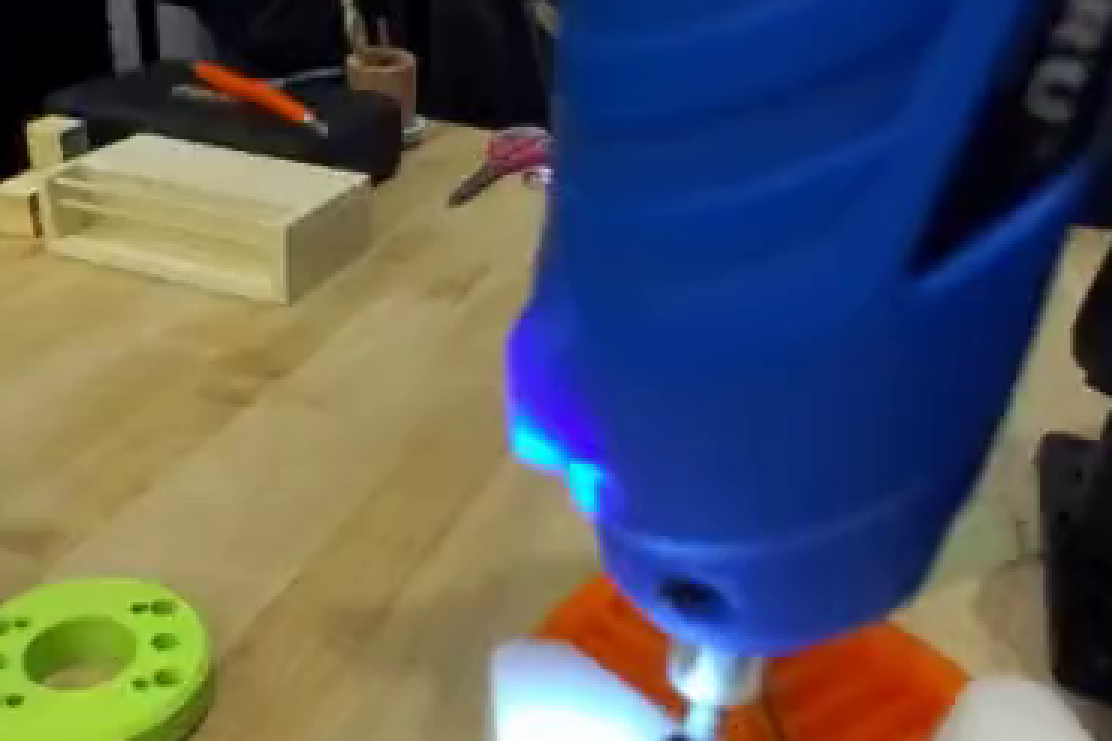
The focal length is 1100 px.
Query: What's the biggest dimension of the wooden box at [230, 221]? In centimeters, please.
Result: 20.7 cm
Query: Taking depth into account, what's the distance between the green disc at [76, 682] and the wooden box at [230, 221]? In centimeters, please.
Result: 36.7 cm
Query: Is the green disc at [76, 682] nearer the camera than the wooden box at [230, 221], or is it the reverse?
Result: the green disc
